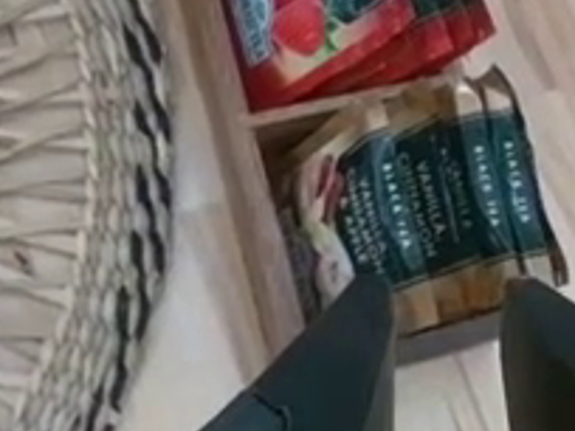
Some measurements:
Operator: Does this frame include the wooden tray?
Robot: Yep.
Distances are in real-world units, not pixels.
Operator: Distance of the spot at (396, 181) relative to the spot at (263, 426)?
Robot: 0.188 meters.
